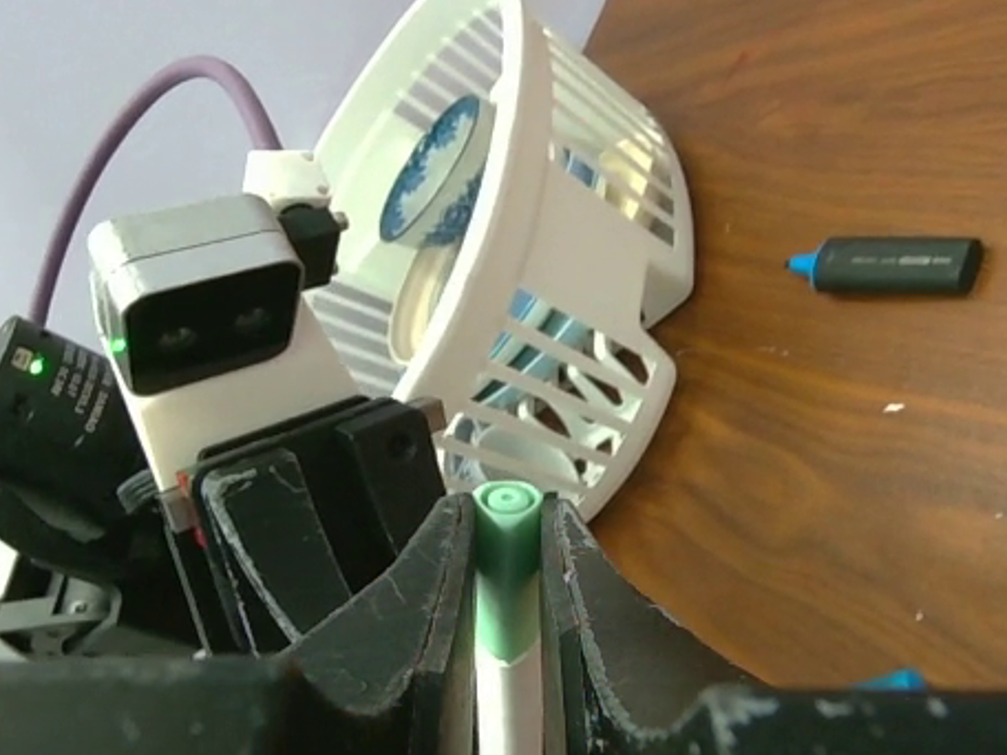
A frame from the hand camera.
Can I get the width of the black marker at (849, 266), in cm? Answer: 2.3 cm
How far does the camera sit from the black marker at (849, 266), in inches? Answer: 15.3 in
